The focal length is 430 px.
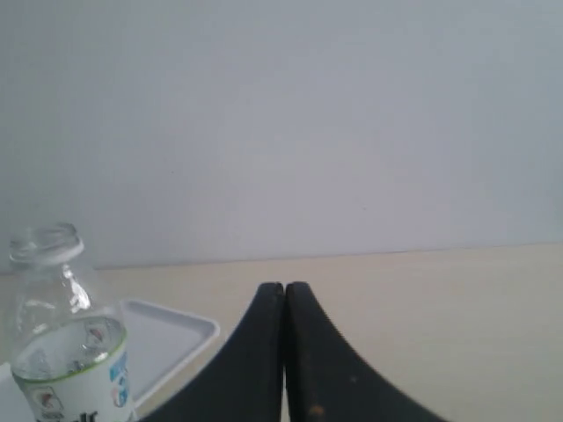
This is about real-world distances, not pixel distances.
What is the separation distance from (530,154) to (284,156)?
13.92 inches

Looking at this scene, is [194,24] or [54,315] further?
[194,24]

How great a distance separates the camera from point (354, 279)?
623 mm

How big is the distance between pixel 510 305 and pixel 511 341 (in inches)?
2.78

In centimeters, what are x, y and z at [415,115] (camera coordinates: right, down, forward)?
(18.9, -10.5, 60.7)

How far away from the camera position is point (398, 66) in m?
0.581

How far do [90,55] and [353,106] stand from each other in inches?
14.00

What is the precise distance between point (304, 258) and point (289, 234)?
4.9cm

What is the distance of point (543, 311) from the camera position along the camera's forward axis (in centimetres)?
51.4

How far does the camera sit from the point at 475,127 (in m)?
0.615

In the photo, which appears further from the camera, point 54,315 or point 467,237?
point 467,237

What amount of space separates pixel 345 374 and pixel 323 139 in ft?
1.830

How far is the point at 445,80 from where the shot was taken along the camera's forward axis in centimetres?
58.9

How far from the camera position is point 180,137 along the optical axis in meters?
0.615

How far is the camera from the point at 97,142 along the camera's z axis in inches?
24.29

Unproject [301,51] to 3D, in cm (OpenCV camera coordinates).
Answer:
(2.8, -18.3, 57.0)

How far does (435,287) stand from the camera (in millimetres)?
585

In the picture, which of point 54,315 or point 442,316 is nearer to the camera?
point 54,315

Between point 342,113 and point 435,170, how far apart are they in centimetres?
16.5

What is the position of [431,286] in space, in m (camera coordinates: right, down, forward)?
(0.204, 0.129, 0.588)

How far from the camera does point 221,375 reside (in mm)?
72
